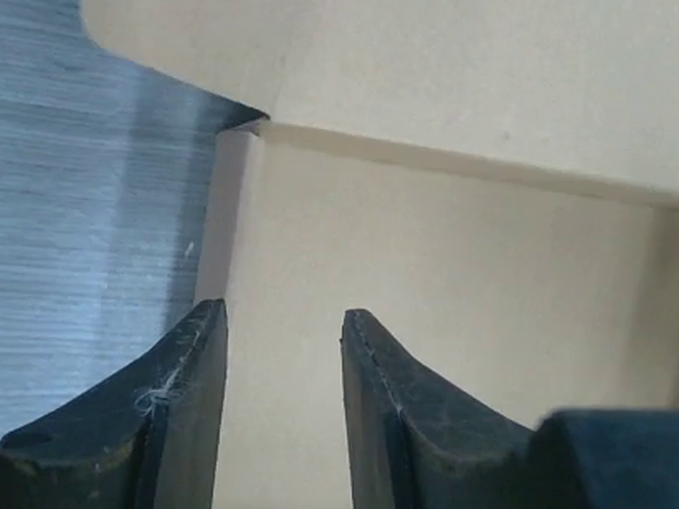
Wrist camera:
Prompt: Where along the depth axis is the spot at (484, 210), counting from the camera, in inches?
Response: 11.7

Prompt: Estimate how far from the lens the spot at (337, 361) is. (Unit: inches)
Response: 11.5

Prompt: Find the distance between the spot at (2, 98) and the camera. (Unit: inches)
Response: 8.5

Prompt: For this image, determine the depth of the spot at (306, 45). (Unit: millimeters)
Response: 199

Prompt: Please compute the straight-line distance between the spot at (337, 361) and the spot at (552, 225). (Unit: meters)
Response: 0.120

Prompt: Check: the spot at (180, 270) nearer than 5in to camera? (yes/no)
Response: no

